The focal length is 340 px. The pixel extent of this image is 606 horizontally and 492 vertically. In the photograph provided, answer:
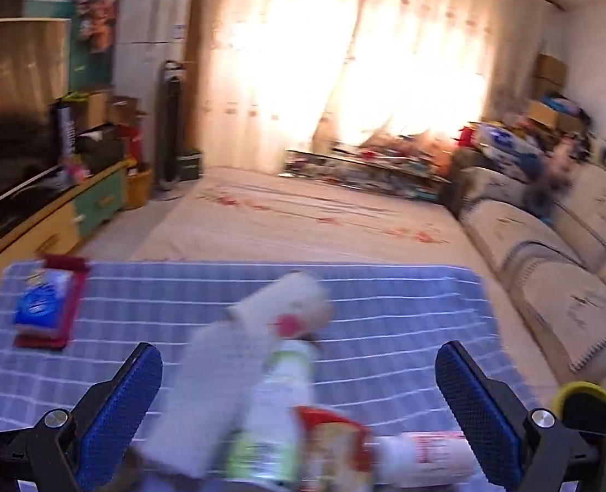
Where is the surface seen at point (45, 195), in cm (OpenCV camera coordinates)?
(-121.9, -25.0, 125.4)

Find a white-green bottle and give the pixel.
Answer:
(281, 409)

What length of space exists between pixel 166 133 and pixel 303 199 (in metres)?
1.061

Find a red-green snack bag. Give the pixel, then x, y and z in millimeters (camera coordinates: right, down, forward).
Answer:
[336, 464], at (24, 148, 194)

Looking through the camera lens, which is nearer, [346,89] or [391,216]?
[391,216]

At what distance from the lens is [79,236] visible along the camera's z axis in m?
1.455

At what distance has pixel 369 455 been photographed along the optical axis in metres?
0.218

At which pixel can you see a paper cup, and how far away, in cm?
(287, 305), 31.9 cm

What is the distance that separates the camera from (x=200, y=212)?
1.765 m

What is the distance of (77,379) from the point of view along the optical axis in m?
0.252

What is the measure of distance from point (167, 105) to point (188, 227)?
101.0 cm

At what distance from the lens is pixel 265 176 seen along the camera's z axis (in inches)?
96.05

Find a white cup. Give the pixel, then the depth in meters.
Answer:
[430,459], 0.200 meters

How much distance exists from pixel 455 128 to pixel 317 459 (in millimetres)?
2933

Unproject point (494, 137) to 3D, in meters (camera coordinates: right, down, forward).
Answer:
(1.336, -0.766, 2.009)

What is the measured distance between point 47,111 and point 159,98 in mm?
828

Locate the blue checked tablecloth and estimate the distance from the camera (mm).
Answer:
(397, 327), 398 mm

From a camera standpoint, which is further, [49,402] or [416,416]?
[416,416]

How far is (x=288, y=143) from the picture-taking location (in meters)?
2.697

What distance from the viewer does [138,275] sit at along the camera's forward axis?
368 mm

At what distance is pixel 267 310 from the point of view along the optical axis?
313 millimetres
